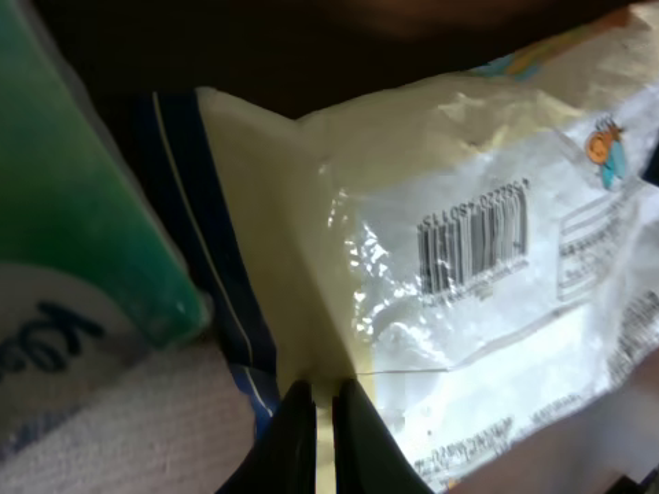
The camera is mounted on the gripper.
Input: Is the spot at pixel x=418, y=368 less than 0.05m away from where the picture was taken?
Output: no
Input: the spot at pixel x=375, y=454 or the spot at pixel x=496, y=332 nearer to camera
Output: spot at pixel x=375, y=454
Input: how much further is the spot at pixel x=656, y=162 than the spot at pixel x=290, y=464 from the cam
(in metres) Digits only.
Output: 0.077
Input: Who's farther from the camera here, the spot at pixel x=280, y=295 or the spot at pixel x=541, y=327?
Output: spot at pixel x=541, y=327
